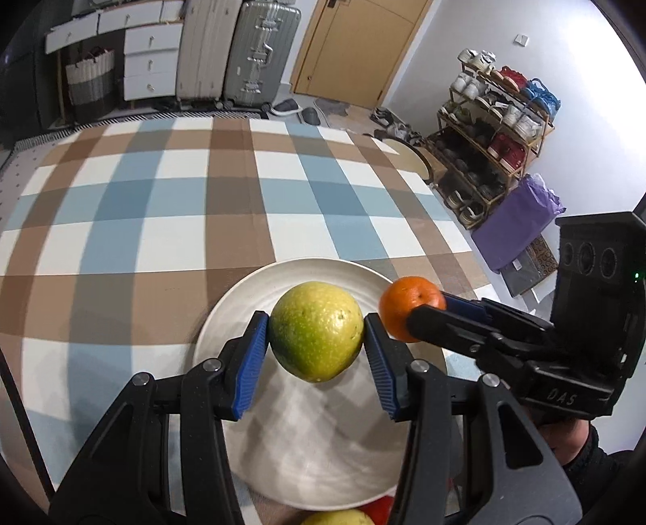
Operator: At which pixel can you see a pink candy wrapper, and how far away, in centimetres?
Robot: Not in frame
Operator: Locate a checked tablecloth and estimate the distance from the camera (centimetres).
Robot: (x=170, y=210), 24.8 centimeters
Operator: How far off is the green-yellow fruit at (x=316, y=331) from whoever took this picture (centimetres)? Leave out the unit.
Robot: 10.2
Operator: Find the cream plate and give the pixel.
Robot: (x=242, y=299)
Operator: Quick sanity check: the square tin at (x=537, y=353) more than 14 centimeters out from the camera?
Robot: Not found
